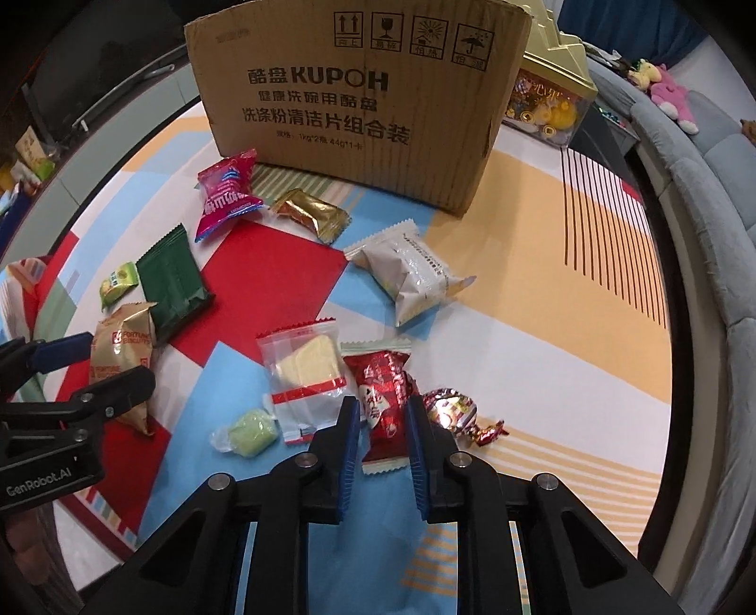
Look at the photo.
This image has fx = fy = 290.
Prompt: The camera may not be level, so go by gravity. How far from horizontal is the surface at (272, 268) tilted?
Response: 0 deg

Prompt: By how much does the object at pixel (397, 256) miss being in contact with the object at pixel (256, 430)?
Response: 7.8 cm

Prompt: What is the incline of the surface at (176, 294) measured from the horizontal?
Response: 2 deg

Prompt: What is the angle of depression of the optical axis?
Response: 64 deg

